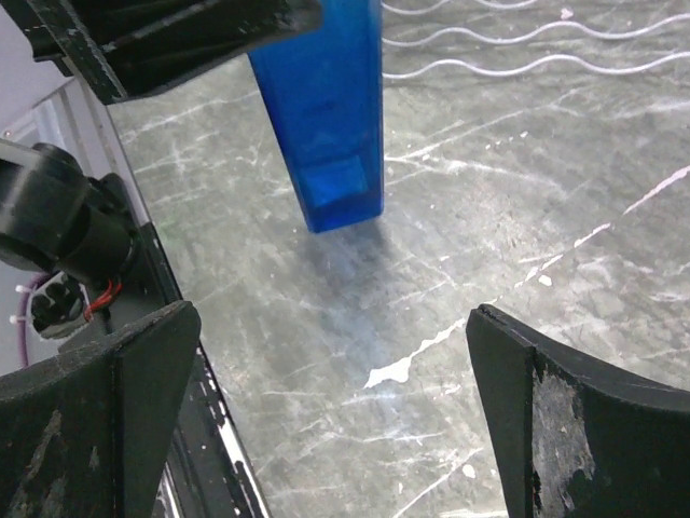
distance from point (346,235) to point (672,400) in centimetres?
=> 33.4
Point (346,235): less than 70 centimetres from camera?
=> Yes.
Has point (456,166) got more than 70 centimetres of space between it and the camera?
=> No.
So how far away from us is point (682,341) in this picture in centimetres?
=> 29.6
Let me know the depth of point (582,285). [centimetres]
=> 32.7
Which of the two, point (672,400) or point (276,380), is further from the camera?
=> point (276,380)
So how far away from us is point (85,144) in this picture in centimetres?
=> 54.4
